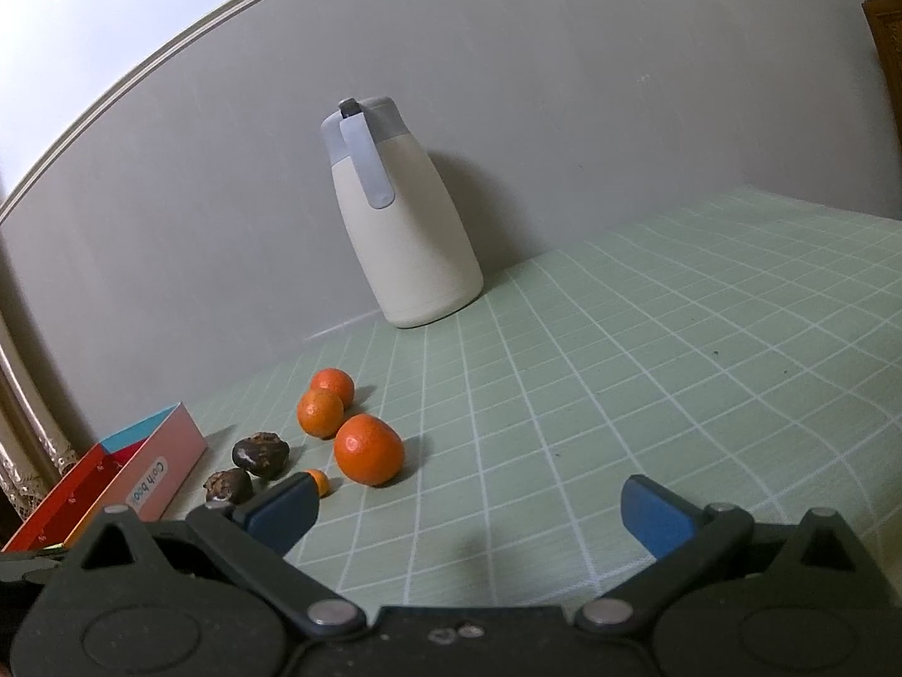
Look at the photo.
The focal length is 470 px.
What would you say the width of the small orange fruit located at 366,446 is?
4.3 centimeters
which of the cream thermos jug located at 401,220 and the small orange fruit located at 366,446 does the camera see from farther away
The cream thermos jug
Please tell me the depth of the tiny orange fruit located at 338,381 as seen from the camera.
40.1 centimeters
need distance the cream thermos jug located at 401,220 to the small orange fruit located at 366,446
31.0 centimeters
